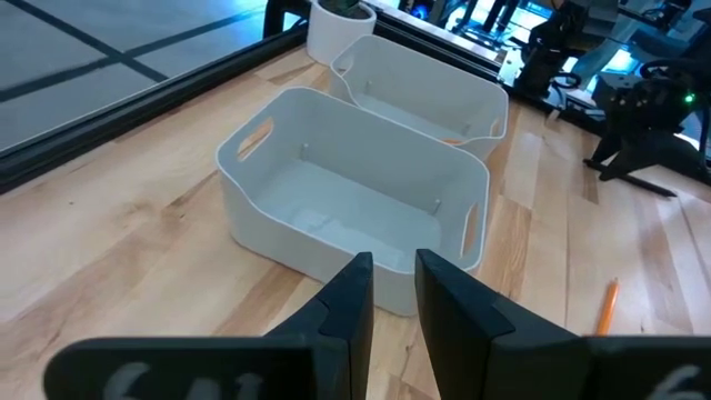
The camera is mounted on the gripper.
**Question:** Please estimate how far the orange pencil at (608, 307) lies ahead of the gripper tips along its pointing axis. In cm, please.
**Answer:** Looks like 19.5 cm.

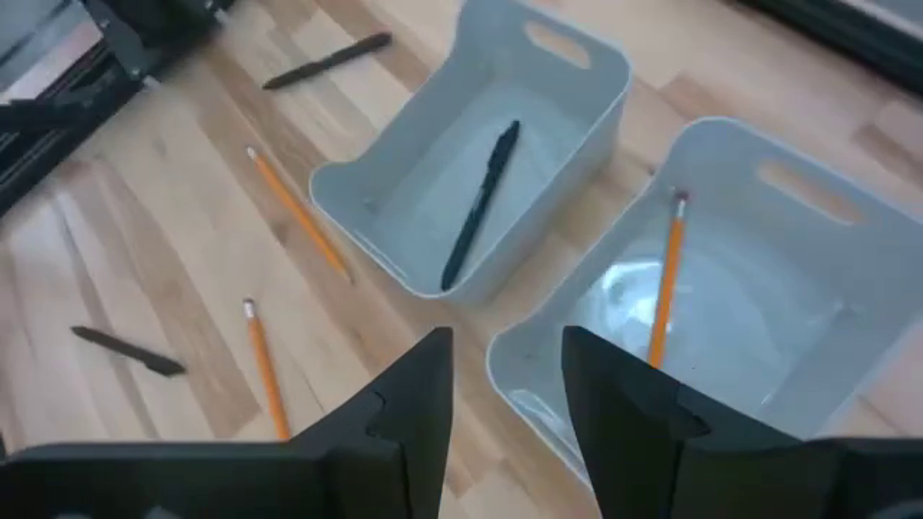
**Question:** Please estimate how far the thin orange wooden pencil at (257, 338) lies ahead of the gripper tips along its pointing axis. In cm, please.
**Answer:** Looks like 24.1 cm.

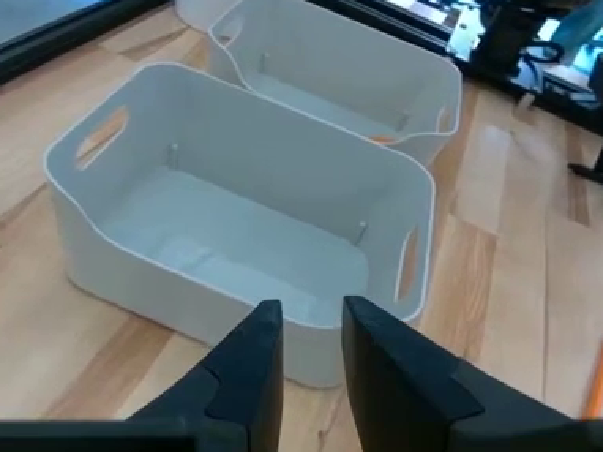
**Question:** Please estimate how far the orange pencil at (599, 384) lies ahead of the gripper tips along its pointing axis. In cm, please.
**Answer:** Looks like 18.8 cm.

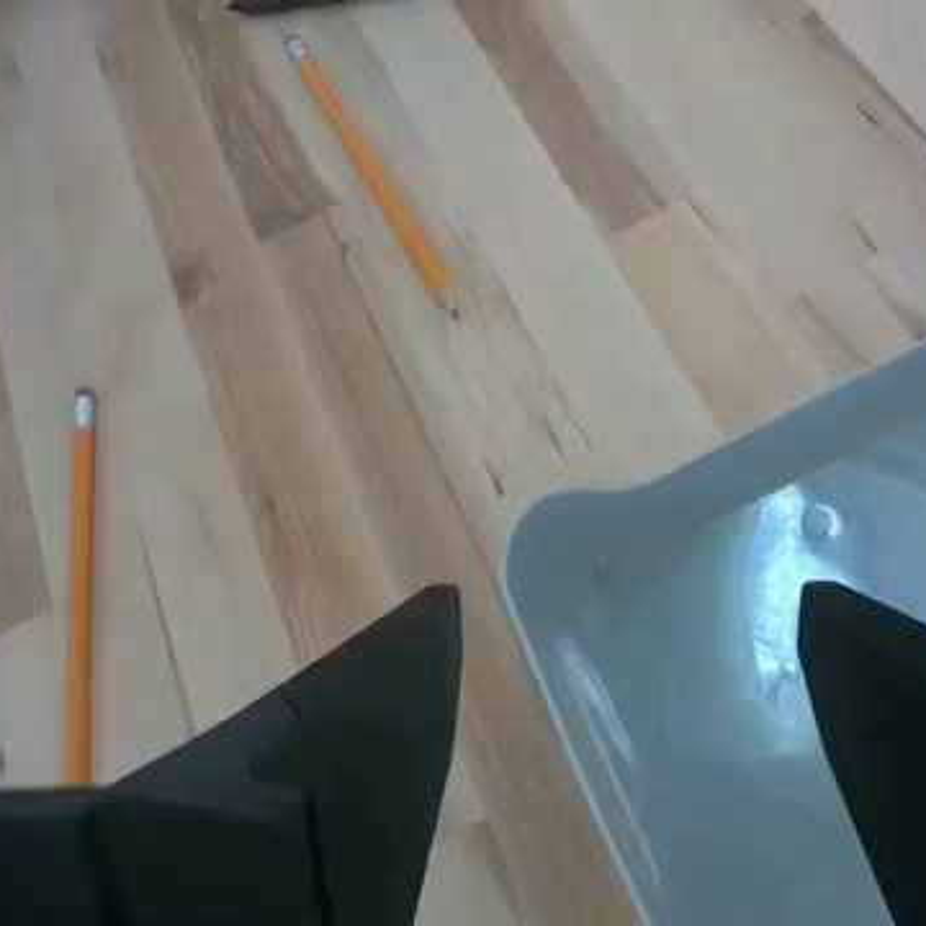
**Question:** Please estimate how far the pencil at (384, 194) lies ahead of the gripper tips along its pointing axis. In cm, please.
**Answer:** Looks like 29.1 cm.

